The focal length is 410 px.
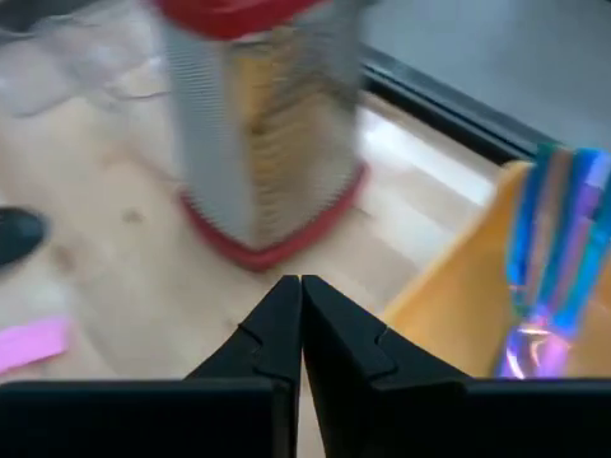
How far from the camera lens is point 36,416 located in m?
0.034

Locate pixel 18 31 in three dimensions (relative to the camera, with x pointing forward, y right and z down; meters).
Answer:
(0.481, -0.356, -0.246)

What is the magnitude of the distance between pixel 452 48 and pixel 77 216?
76.91 inches

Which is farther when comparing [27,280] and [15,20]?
[15,20]

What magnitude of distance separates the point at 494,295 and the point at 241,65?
249mm

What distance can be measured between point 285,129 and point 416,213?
170 millimetres

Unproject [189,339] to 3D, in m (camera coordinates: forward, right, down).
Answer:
(0.300, -0.086, 0.081)

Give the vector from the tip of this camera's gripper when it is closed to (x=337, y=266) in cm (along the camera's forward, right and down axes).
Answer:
(22.8, 2.4, 1.2)

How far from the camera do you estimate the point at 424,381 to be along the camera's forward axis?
2.32 inches

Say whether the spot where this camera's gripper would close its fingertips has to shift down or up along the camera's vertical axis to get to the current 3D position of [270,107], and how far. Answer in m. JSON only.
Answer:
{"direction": "up", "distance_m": 0.085}

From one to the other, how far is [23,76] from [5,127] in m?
0.084

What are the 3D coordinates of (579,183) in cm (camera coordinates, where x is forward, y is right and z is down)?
(27.7, 17.4, -2.9)

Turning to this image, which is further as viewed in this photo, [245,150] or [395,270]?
[395,270]

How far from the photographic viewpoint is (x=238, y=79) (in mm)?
205

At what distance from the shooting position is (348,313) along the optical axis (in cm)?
8.2

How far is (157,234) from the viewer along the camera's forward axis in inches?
13.76

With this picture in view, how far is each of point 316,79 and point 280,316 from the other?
0.605 feet

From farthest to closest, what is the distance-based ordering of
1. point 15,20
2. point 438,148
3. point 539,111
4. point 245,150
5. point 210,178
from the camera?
point 539,111, point 15,20, point 438,148, point 210,178, point 245,150

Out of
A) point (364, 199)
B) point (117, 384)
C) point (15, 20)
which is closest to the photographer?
point (117, 384)

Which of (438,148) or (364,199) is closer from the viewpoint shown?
(364,199)

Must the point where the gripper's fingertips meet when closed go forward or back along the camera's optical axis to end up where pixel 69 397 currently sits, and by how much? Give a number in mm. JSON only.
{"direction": "back", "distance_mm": 76}

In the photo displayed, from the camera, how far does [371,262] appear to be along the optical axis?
0.341 metres

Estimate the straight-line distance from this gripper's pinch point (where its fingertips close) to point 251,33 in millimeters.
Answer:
133

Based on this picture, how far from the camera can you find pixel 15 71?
0.468 m

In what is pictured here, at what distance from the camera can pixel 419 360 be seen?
0.065 m

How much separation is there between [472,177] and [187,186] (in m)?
0.257

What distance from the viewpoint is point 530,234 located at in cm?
28.0
